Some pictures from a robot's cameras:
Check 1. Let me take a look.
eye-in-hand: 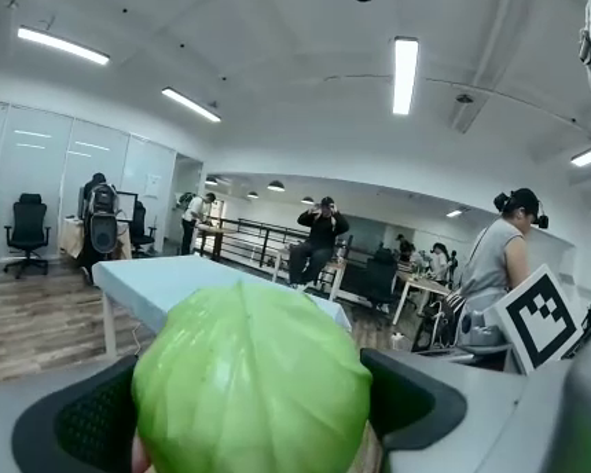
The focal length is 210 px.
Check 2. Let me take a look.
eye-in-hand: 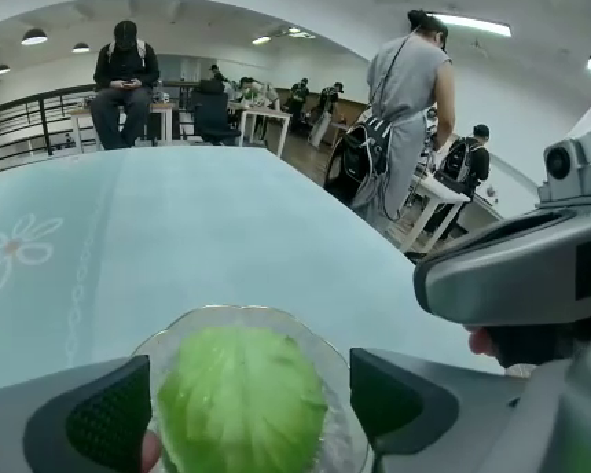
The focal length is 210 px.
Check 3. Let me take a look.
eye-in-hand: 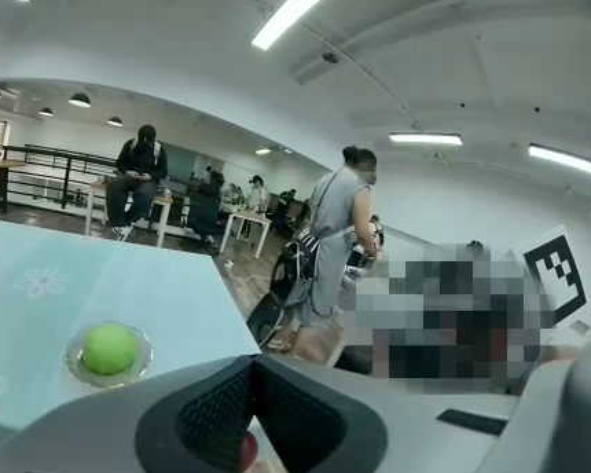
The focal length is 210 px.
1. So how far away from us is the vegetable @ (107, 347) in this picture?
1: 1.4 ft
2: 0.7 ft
2
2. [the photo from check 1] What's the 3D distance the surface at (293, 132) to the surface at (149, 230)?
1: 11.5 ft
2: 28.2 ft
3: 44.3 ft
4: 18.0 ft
1
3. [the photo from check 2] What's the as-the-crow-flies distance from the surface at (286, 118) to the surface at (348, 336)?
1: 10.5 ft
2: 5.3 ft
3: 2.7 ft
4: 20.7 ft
1
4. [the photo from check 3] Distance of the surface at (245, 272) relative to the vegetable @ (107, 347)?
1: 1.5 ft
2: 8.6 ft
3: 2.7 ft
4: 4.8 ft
2
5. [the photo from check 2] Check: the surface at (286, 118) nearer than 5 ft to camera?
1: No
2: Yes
1
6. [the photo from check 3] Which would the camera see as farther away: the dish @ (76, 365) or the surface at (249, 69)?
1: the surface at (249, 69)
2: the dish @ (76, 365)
1
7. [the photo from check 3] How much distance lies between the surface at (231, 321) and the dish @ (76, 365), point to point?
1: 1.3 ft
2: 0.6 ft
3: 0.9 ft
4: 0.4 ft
1
